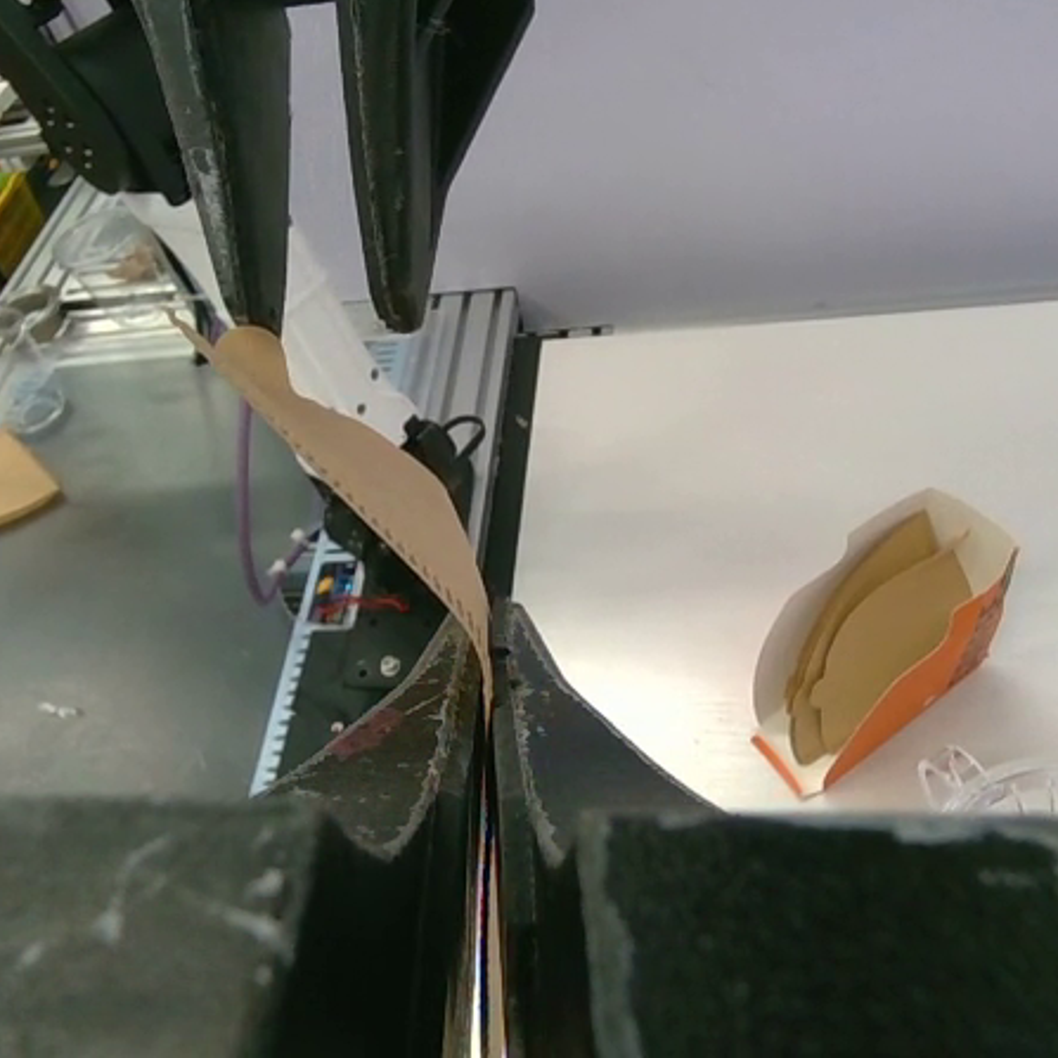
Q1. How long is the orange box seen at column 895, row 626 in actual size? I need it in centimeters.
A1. 18.7 cm

